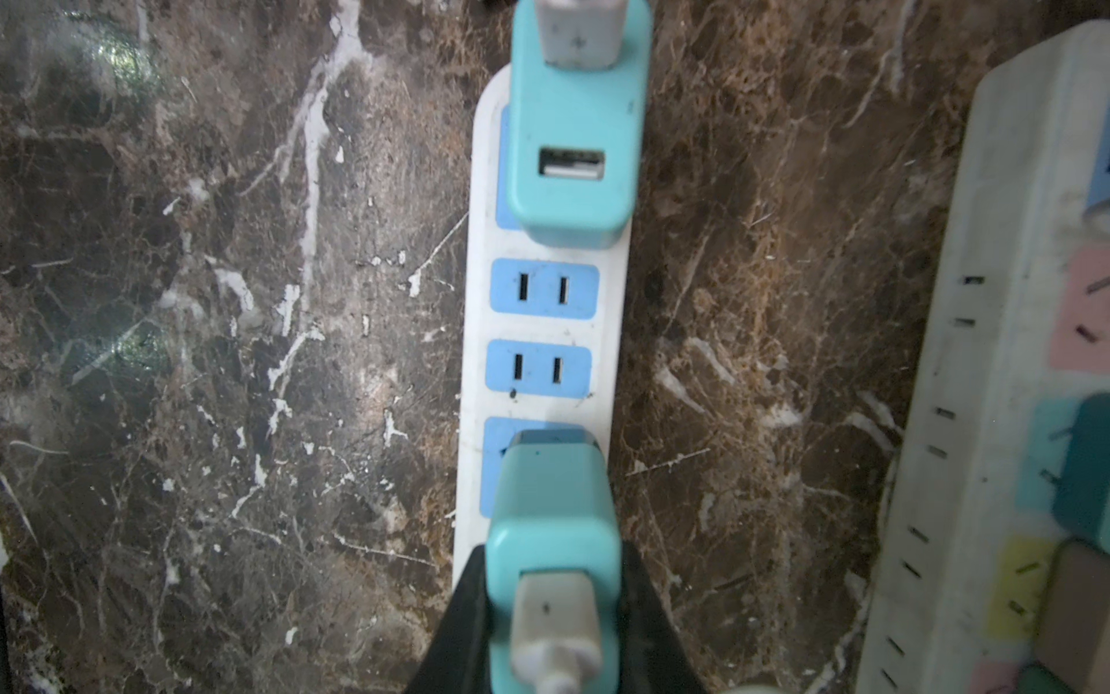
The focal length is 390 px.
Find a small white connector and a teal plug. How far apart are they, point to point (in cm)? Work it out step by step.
Small white connector: at (557, 627), depth: about 5.9 cm
Teal plug: at (552, 524), depth: about 7.1 cm
Offset across the image: about 0.9 cm
Depth offset = 7.1 - 5.9 = 1.2 cm
Straight-line distance = sqrt(offset across the image^2 + depth offset^2) = sqrt(0.9^2 + 1.2^2) = 1.5 cm
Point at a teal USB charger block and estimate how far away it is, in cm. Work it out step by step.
Pixel: (576, 111)
Edge pixels: (509, 118), (643, 126)
Size in pixels = sqrt((643 - 509)^2 + (126 - 118)^2) = 134 px
Physical size: about 2.5 cm
Depth = focal length * physical size / size in pixels = 390 * 2.5 / 134 = 7.3 cm
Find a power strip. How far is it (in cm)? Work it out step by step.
Pixel: (545, 297)
Edge pixels: (464, 325), (620, 333)
Size in pixels = sqrt((620 - 464)^2 + (333 - 325)^2) = 156 px
Physical size: about 5.0 cm
Depth = focal length * physical size / size in pixels = 390 * 5.0 / 156 = 12.5 cm
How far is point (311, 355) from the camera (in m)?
0.159
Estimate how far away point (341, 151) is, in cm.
14.8
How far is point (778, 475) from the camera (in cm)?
15.4
